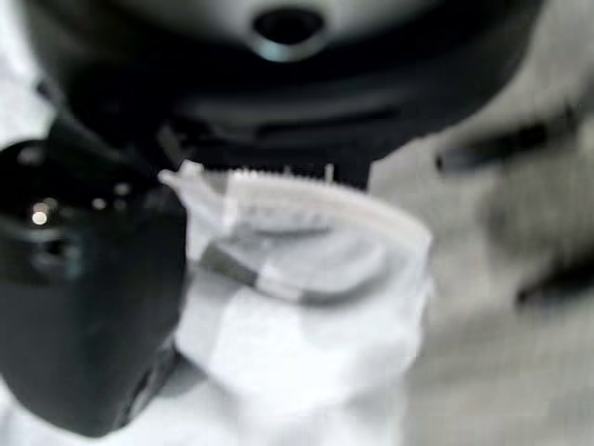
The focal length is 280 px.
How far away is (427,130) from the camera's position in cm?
6.0

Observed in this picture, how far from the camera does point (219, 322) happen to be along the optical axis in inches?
4.00

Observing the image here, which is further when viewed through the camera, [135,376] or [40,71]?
[135,376]

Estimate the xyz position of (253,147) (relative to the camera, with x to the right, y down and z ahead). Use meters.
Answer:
(-0.010, -0.020, 0.065)

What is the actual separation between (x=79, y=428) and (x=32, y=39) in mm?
93

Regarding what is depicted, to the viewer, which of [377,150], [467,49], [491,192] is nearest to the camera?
[467,49]

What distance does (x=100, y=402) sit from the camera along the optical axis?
73 mm

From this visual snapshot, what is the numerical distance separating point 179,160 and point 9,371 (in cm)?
6.3

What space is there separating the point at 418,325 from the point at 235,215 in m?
0.086

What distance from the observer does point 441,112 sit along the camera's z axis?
2.17 inches

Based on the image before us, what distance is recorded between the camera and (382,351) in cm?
11.7

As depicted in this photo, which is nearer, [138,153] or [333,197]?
[138,153]

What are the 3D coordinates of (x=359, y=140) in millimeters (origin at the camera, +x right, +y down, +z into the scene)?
(14, -20, 61)

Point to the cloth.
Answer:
(306, 316)

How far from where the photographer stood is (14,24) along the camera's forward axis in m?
0.064

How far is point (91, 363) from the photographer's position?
6.5cm

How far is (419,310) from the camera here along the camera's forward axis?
0.114 meters
